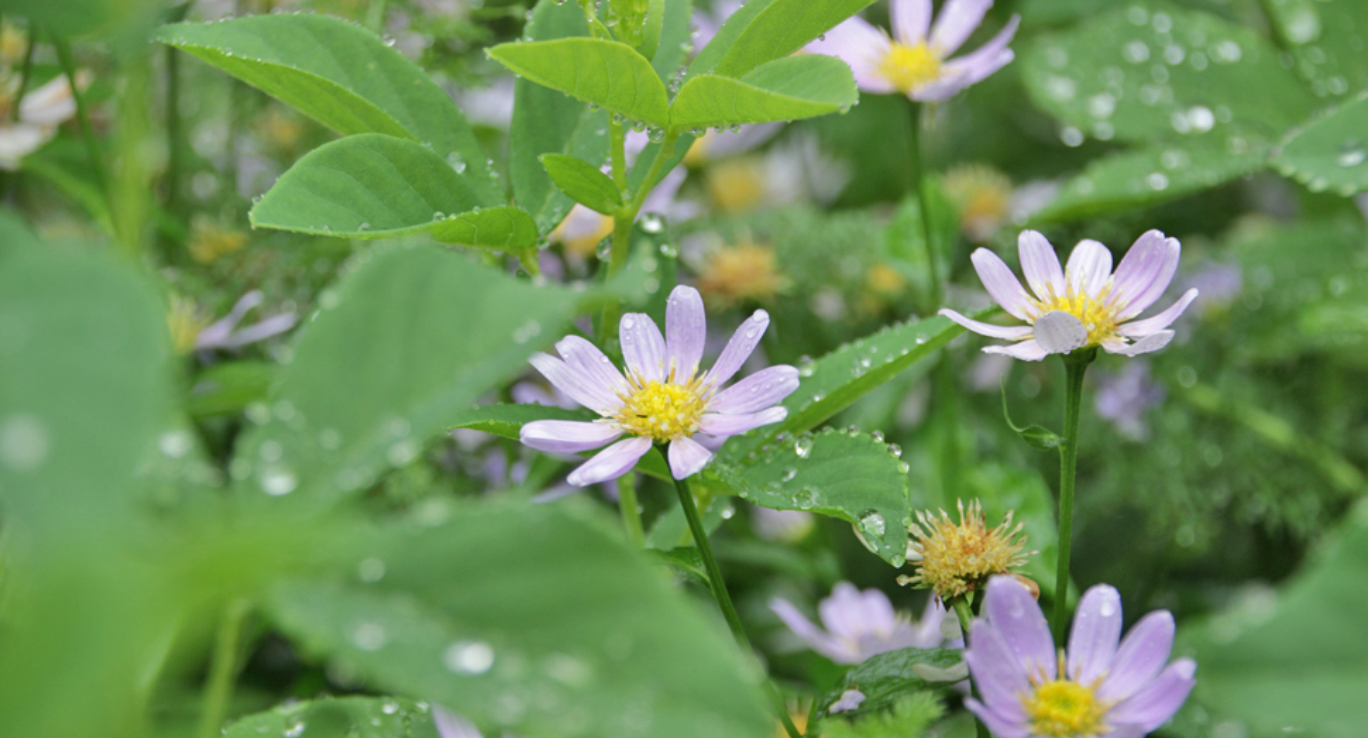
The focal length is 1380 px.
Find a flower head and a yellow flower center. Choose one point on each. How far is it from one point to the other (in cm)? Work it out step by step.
Flower head: at (657, 392), depth ~ 15.7 cm
Yellow flower center: at (663, 408), depth ~ 15.7 cm
Difference in the image plane ~ 0.2 cm
Depth difference = 15.7 - 15.7 = 0.0 cm
Straight-line distance = sqrt(difference in the image plane**2 + depth difference**2) = sqrt(0.2**2 + 0.0**2) = 0.2 cm
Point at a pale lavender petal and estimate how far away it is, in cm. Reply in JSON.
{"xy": [1020, 624], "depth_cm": 13.7}
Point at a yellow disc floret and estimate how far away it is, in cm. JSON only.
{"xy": [961, 551], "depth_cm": 15.0}
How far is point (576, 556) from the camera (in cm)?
10.3
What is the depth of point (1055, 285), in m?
0.166
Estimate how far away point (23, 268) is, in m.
0.100
